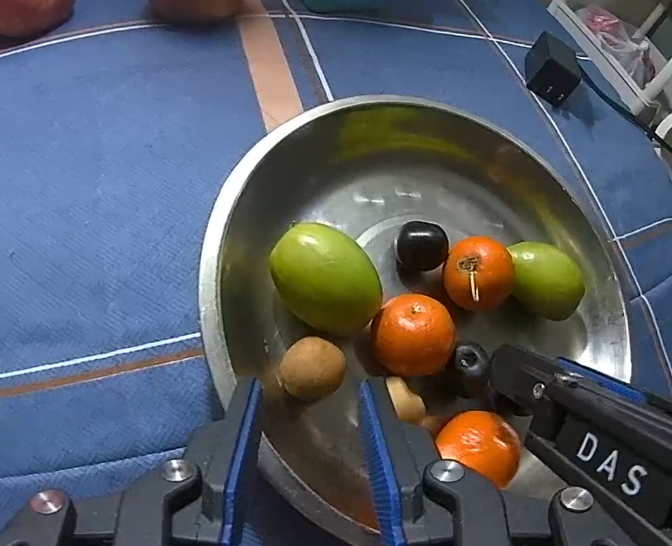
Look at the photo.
Input: From this vantage point, how far off is the kiwi at (313, 367)? Use m. Round it. Return JSON.
Output: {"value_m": 0.17}
Input: how far away is the surface at (366, 325) from the camera in this shot
Use m. Round it. Return JSON.
Output: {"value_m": 0.20}
Input: Find the distance between the surface at (290, 282) and the camera. Use m. Round it. Return JSON.
Output: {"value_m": 0.17}
Input: Give me the depth of the surface at (546, 430). Use m. Round it. Return JSON.
Output: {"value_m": 0.14}
Input: distance from the surface at (389, 285) to the kiwi at (313, 367)? Use m. Round it. Return JSON.
Output: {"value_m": 0.07}
Input: When you look at this picture and think about how far things are from the camera, which would you say is nearer, the surface at (639, 261) or the surface at (152, 71)? Return JSON.
Output: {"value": "surface at (152, 71)"}
